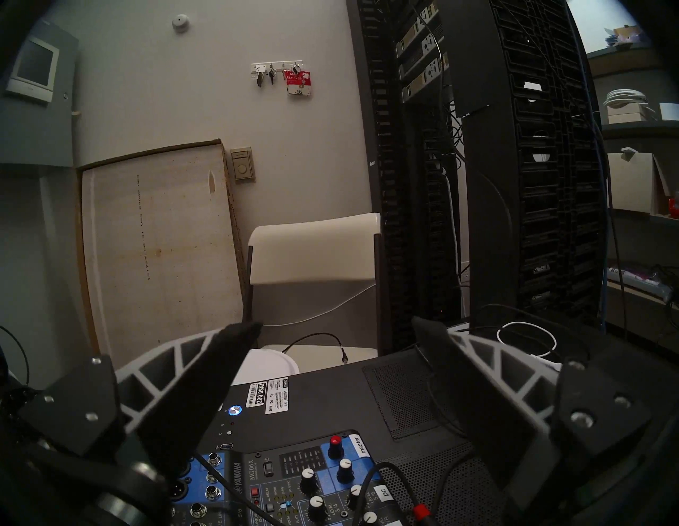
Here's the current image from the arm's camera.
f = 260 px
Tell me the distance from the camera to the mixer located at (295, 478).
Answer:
19.3 centimeters
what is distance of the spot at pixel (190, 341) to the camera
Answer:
8.0 centimeters
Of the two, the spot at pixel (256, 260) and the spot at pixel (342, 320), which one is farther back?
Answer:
the spot at pixel (342, 320)
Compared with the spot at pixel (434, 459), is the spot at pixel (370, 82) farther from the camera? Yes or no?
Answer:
yes
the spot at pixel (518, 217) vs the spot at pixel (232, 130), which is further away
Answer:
the spot at pixel (232, 130)
